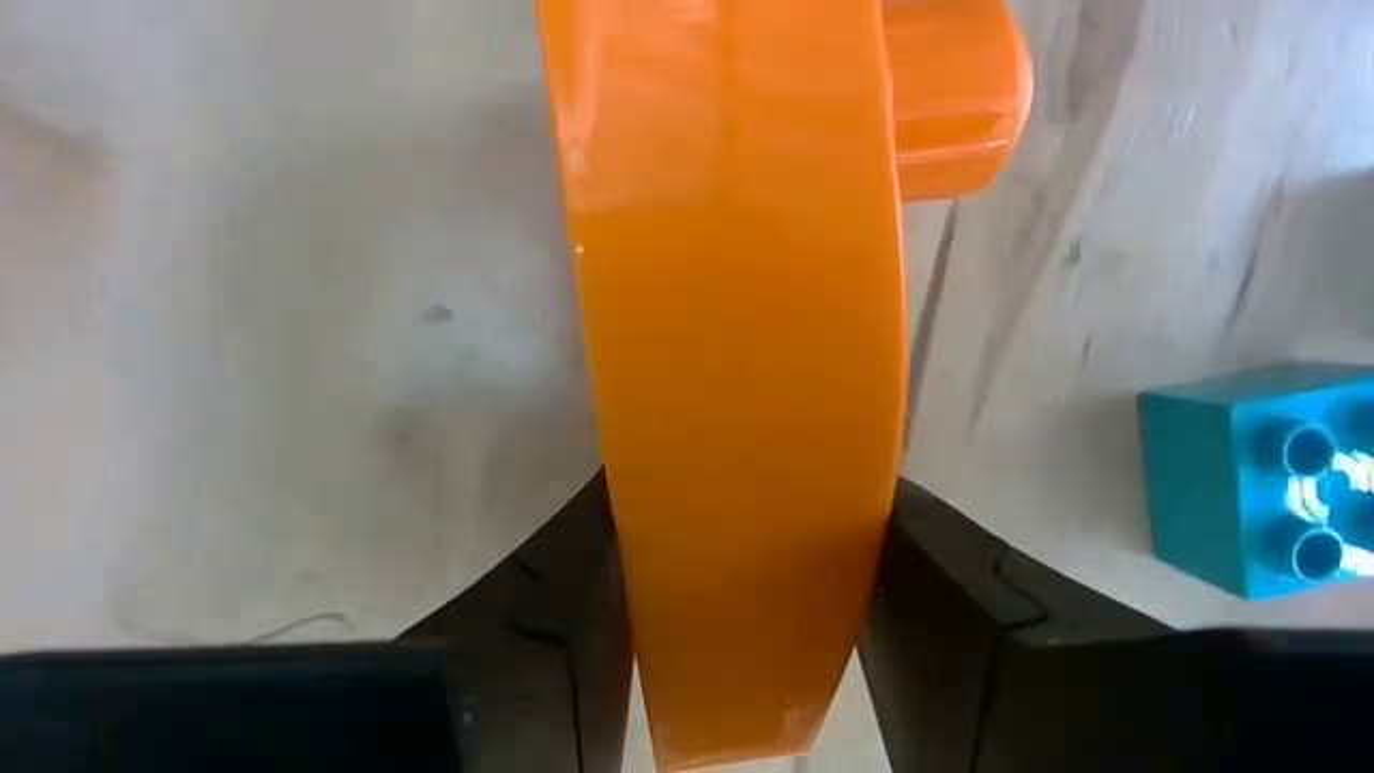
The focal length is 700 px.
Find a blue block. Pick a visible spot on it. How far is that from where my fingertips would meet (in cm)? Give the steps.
Where the fingertips would meet: at (752, 505), depth ≈ 10.9 cm
Blue block: at (1256, 505), depth ≈ 10.6 cm
Forward = object depth - fingertip depth = 10.6 - 10.9 = -0.3 cm
Right of the fingertips ≈ 7.7 cm
Down from the fingertips ≈ 0.0 cm
Total distance = √(forward² + right² + down²) = √((-0.3)² + 7.7² + 0.0²) = 7.7 cm
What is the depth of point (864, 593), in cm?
8.6
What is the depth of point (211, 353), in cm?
11.0
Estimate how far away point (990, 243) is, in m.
0.12
